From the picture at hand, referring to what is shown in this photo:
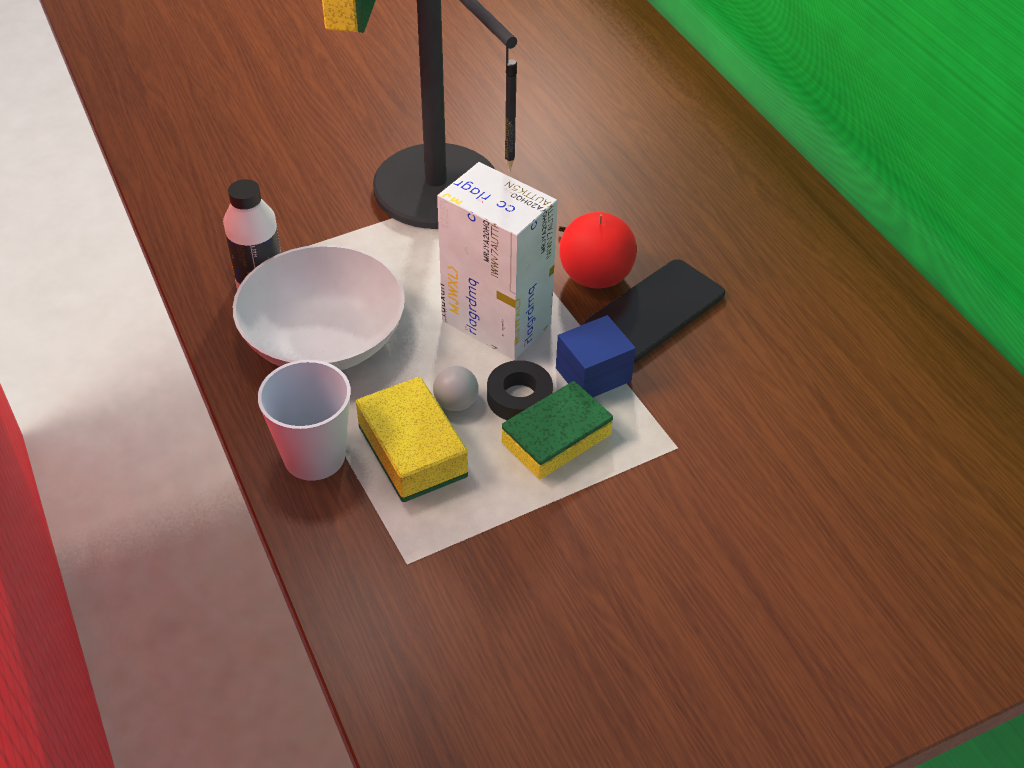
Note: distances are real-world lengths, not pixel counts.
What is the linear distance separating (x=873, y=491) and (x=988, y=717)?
22.6cm

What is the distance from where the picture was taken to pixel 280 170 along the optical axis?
1.425m

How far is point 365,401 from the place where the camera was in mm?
1143

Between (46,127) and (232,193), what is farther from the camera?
(46,127)

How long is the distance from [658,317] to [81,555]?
1331mm

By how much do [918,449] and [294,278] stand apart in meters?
0.628

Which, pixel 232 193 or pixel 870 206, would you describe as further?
pixel 870 206

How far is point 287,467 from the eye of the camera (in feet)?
3.705

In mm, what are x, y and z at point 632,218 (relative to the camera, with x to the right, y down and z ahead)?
(132, -181, 1378)

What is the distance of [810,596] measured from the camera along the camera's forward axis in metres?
1.056

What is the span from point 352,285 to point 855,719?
0.633 m

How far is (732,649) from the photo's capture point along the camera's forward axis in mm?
1021

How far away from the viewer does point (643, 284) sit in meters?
1.295

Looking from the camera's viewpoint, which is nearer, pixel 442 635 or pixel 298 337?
pixel 442 635

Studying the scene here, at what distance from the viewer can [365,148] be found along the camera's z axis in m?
1.455

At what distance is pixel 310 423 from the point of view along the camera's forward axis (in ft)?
3.786

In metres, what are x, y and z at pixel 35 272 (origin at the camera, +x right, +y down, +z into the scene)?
(-1.007, -0.236, 2.656)
